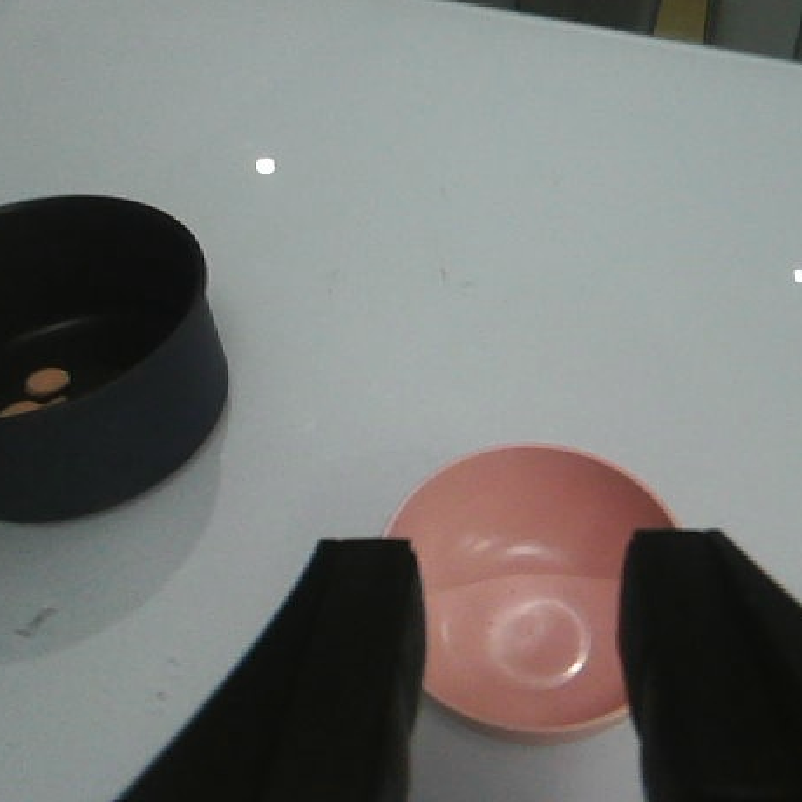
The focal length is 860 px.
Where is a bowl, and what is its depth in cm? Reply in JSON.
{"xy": [91, 370], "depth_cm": 51.2}
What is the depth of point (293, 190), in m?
0.657
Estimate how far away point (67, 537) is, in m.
0.431
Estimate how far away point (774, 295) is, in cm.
57.5
